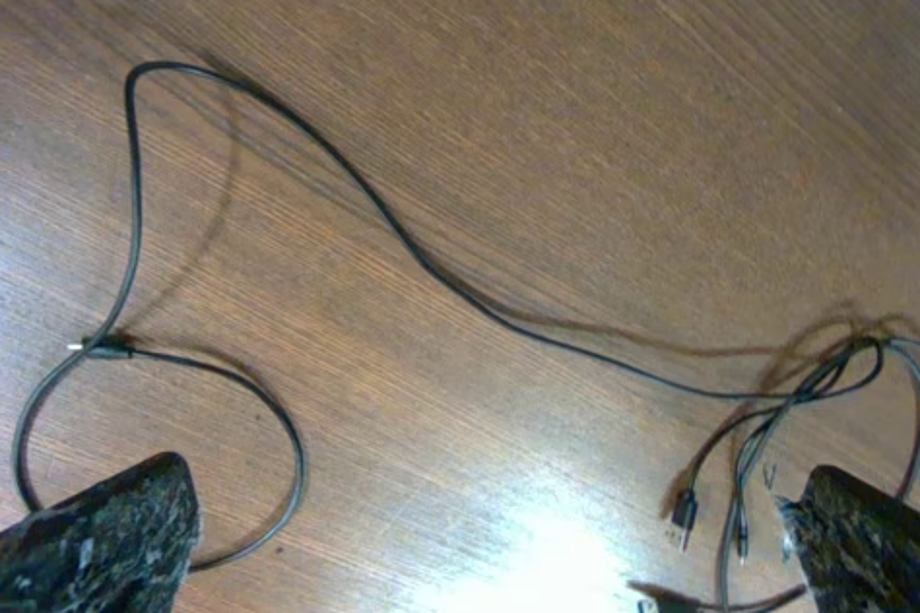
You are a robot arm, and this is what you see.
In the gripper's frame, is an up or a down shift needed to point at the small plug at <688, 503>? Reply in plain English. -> To aim directly at the small plug at <688, 503>, the end effector must shift, in its own frame, down.
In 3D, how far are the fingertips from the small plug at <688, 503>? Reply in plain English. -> The distance from the fingertips to the small plug at <688, 503> is 32.7 cm.
